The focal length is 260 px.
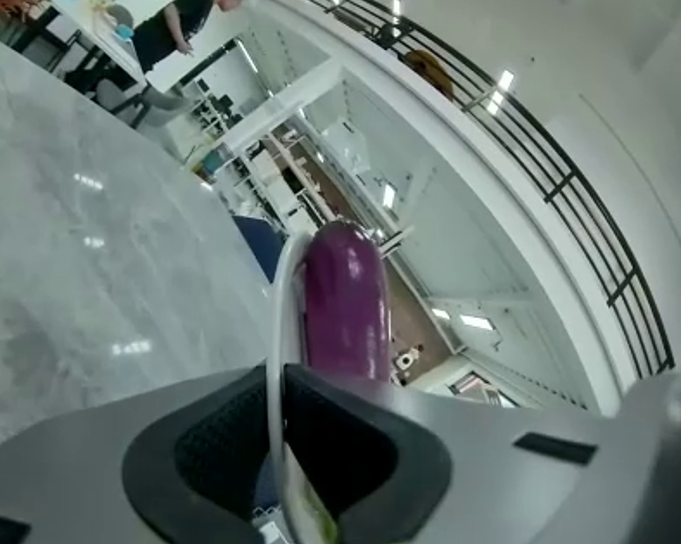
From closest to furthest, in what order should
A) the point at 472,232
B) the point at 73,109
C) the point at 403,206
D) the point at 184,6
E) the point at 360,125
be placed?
the point at 73,109 < the point at 184,6 < the point at 472,232 < the point at 360,125 < the point at 403,206

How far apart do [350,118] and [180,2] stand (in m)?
3.567

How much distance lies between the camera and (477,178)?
93.44 inches

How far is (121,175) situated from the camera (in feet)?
1.220

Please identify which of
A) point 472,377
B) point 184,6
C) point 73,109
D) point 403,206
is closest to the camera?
point 73,109

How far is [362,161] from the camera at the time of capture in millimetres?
2795

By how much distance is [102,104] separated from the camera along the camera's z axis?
87.3cm

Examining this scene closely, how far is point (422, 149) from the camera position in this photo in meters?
2.721

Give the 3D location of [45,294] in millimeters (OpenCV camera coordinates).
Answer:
(-285, 34, 158)

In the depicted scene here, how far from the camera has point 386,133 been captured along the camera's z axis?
3.670m

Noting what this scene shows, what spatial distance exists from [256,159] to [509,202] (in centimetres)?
264.3

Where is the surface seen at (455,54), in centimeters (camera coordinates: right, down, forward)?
(164.0, -267.6, 269.0)

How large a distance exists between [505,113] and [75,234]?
3722mm

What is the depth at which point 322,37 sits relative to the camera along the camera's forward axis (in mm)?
2693

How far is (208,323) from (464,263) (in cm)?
447.5

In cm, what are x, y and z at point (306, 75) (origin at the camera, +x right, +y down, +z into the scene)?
(-29.8, -236.9, 263.0)

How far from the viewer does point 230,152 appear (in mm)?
2624

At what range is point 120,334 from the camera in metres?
0.235

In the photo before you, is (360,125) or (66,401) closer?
(66,401)

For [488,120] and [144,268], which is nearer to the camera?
[144,268]

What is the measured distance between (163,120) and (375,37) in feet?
11.159

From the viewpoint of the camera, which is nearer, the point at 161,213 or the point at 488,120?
the point at 161,213

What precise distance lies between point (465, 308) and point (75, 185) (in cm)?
530.1
